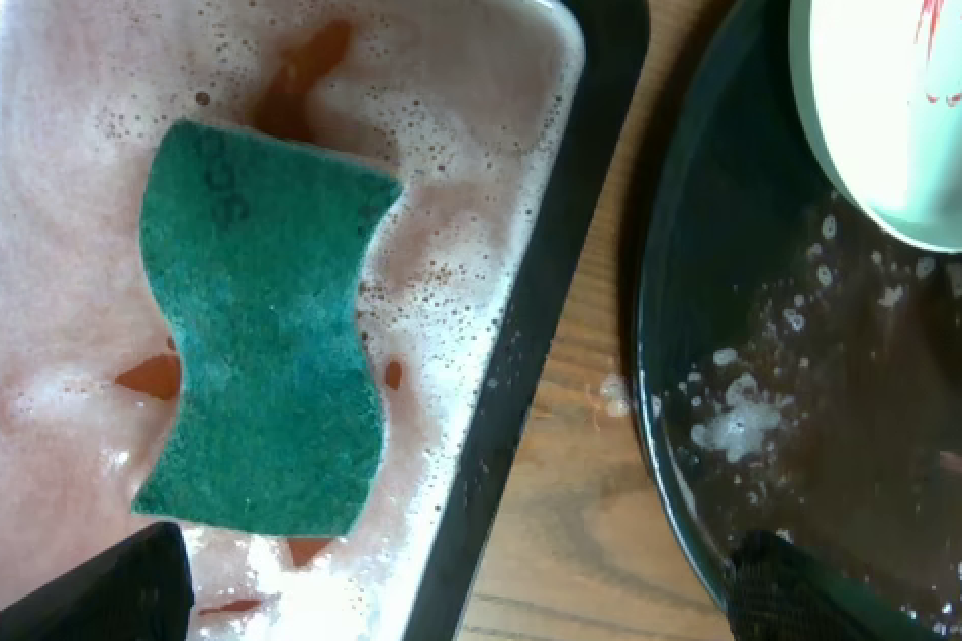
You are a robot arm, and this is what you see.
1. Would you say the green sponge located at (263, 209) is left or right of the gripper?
Left
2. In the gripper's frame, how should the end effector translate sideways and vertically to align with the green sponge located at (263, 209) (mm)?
55 mm left / 21 mm up
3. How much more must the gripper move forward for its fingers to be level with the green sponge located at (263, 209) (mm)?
110 mm
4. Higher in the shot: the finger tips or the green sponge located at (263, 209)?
The green sponge located at (263, 209)
